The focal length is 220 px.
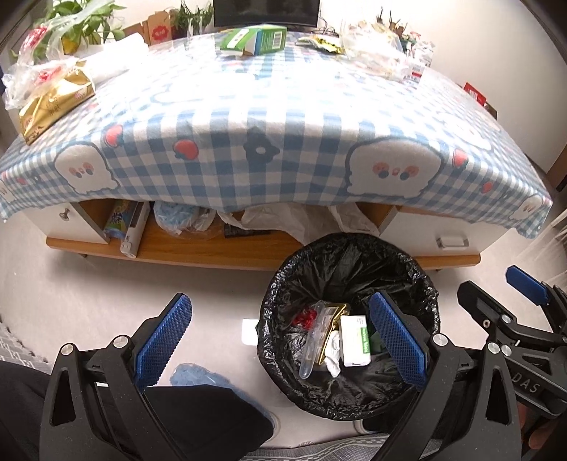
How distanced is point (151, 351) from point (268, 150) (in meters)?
0.163

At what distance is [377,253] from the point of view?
0.349 m

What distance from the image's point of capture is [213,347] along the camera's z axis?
1.521ft

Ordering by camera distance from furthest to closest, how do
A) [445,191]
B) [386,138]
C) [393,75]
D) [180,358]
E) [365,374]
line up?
[180,358] → [365,374] → [393,75] → [445,191] → [386,138]

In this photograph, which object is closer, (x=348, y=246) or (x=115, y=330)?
(x=348, y=246)

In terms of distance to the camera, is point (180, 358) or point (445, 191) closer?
point (445, 191)

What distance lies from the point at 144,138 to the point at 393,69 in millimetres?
349

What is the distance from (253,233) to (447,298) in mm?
644

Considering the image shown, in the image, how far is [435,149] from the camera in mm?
166

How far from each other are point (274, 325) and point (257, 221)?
0.191 metres

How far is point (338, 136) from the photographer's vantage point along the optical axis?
0.538 feet

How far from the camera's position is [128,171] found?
0.182 metres

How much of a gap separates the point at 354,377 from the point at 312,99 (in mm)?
454

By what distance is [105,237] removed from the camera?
384 mm

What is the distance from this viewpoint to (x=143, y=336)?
0.067 metres

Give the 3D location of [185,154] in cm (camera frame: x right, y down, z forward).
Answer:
(-8.5, -6.7, 17.3)

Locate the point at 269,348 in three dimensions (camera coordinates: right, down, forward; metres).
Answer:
(-0.017, 0.143, 0.245)

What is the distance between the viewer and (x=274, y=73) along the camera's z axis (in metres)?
0.213

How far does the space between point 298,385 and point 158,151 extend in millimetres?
302

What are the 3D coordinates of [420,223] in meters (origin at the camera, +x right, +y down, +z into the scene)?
(0.234, -0.012, 0.329)

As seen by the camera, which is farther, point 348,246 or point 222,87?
point 348,246

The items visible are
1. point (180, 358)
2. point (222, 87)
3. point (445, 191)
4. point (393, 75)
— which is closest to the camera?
point (222, 87)

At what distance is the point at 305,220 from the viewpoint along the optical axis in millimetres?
365
